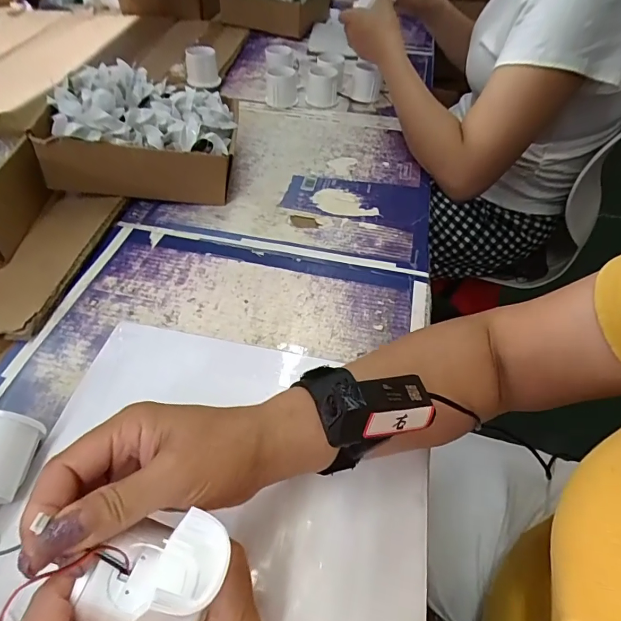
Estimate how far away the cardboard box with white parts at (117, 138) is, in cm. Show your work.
Edge pixels: (30, 131), (235, 151)
Real size ≈ 25.9 cm
Size in the image = √((235 - 30)² + (151 - 131)²) = 206 px
Focal length ≈ 410 px
Distance from the camera = focal length × real size / size in the image = 410 × 25.9 / 206 = 51.5 cm
